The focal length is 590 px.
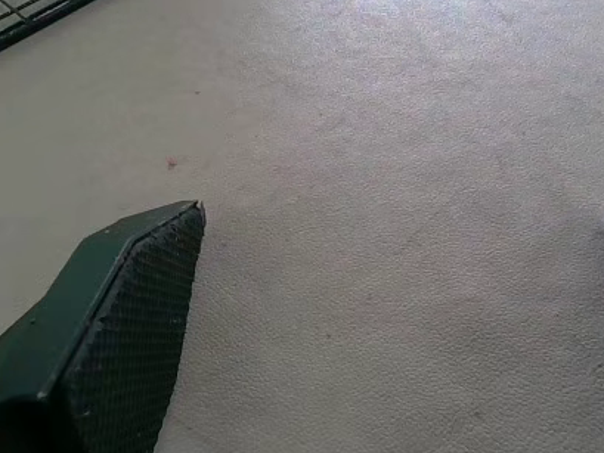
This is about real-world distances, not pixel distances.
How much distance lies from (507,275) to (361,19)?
70 millimetres

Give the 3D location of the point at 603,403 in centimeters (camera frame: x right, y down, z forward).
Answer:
(4.5, 2.6, 8.4)

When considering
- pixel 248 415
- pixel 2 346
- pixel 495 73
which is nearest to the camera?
pixel 2 346

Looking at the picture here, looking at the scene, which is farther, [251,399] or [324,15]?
[324,15]

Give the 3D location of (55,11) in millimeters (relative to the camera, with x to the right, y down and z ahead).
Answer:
(-59, -52, 140)

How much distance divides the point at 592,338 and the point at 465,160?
1.56 inches

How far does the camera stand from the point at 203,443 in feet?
0.285

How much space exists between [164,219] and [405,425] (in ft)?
0.158

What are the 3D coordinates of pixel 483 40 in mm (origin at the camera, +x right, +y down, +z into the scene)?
(41, -43, 126)

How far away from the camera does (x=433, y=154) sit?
111mm

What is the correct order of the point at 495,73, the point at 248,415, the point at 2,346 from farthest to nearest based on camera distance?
1. the point at 495,73
2. the point at 248,415
3. the point at 2,346

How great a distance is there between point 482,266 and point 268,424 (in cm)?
4.3

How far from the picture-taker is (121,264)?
78mm

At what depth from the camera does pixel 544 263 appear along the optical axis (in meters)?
0.097

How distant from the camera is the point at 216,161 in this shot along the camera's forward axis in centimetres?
11.4

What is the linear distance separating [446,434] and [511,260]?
0.103ft

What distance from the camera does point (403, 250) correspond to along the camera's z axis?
101mm

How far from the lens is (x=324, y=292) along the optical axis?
98 mm

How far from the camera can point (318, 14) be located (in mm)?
135

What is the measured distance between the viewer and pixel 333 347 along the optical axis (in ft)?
0.305

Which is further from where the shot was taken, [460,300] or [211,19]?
[211,19]

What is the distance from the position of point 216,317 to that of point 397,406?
3.2 centimetres

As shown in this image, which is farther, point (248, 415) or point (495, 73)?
point (495, 73)
